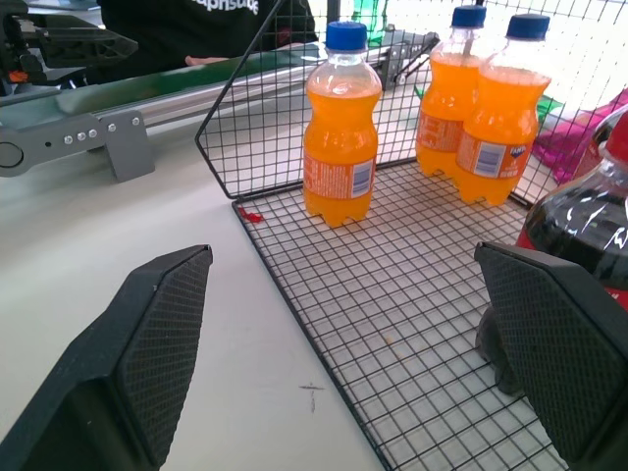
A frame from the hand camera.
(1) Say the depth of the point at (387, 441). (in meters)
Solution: About 0.203 meters.
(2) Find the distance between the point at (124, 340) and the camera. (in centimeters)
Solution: The point at (124, 340) sits about 6.0 centimeters away.
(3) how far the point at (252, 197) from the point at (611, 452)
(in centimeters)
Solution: Best guess: 35.0 centimeters.
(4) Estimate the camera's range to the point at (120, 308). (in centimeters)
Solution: It's about 6.7 centimeters away.
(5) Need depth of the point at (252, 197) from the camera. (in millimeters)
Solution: Looks like 388 millimeters.
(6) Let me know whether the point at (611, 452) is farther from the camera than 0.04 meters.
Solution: yes
